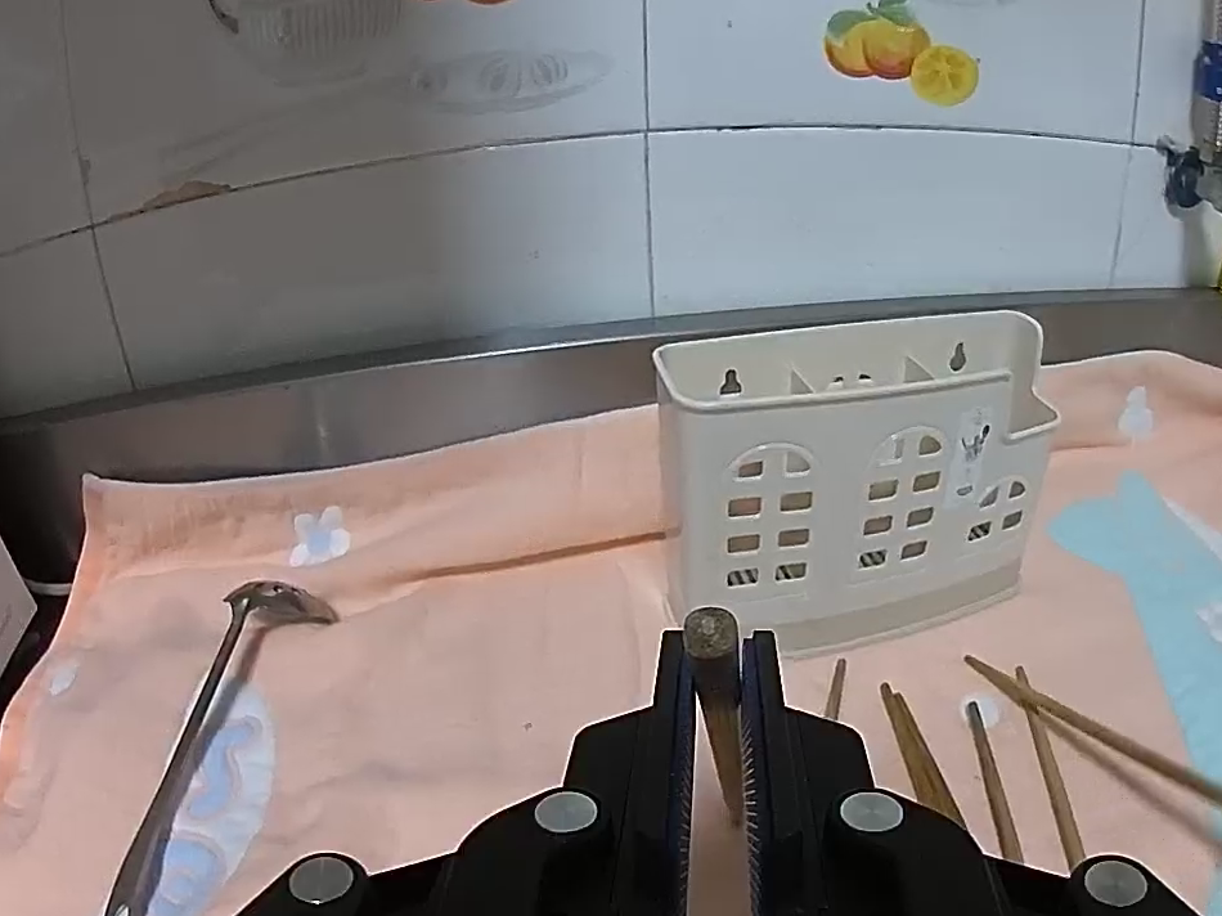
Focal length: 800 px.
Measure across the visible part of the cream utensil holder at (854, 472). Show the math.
Actual size ≈ 15.5 cm
Edge pixels: (846, 325), (878, 636)
Size in the image = √((878 - 846)² + (636 - 325)²) = 313 px
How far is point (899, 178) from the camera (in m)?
0.446
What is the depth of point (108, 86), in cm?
30.2
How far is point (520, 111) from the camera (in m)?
0.379
